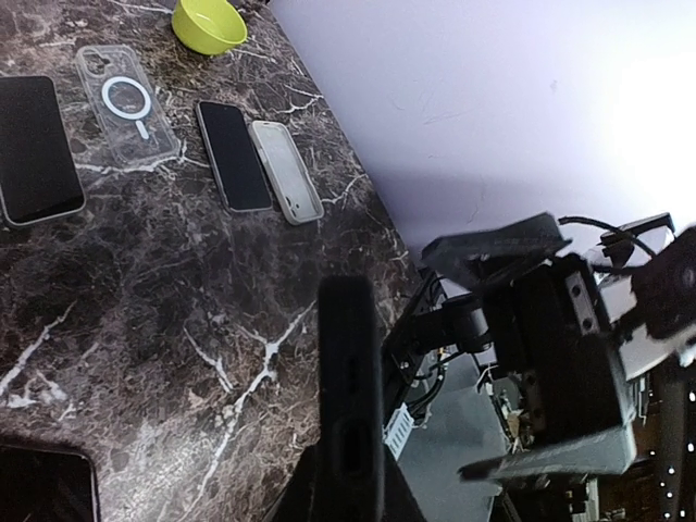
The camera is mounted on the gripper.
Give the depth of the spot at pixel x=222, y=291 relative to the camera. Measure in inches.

13.6 in.

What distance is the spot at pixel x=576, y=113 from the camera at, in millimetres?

541 mm.

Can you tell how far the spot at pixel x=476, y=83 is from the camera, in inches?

23.9 in.

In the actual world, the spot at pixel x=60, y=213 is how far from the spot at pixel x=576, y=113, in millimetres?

750 mm.

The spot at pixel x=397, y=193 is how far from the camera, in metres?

0.754 m.

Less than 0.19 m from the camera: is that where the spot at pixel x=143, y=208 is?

Nope.

